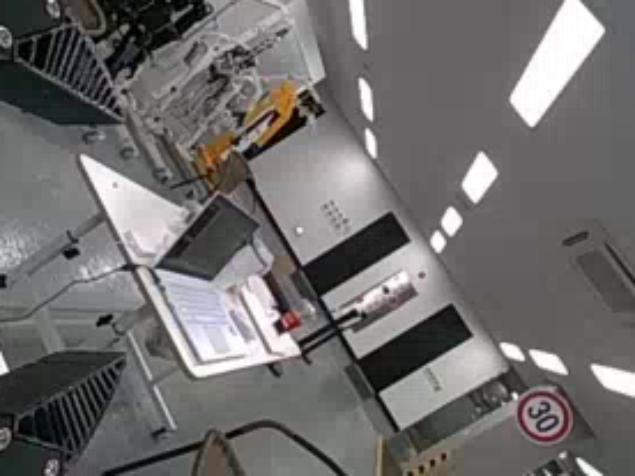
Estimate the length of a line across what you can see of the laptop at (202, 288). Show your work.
True size ≈ 34.8 cm
Endpoints: (197, 354), (209, 201)
Size in pixels = √((209 − 197)² + (354 − 201)²) = 153 px
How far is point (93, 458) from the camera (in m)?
1.697
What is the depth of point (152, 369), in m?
2.445
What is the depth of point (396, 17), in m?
4.728
